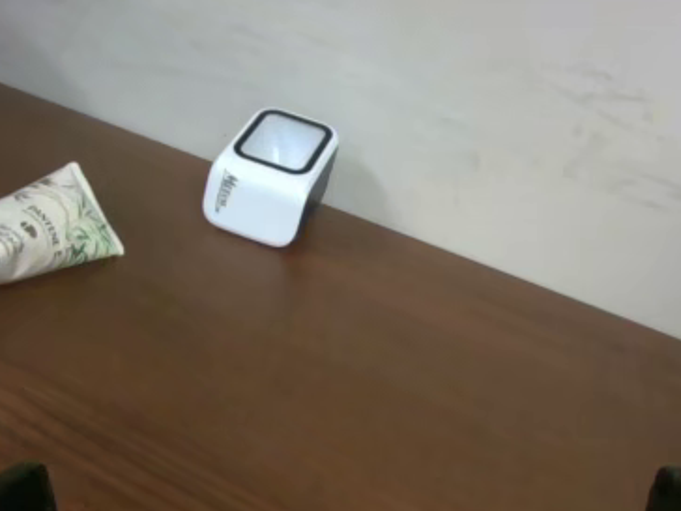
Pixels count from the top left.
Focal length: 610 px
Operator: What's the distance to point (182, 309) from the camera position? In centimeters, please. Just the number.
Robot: 43.4
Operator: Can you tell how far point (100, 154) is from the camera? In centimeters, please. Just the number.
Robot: 64.0
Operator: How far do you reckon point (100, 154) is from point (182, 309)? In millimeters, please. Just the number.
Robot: 287
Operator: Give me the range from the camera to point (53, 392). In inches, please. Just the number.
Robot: 13.2
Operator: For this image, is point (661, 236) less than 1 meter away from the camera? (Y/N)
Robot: Y
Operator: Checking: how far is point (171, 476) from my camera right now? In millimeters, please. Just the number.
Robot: 305
